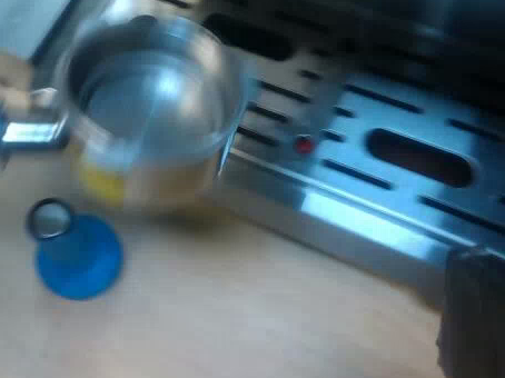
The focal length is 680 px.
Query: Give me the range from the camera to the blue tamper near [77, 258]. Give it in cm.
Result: About 36.1 centimetres.
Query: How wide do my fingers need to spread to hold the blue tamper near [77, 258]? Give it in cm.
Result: About 4.8 centimetres.
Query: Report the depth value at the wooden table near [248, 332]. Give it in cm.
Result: About 37.2 centimetres.
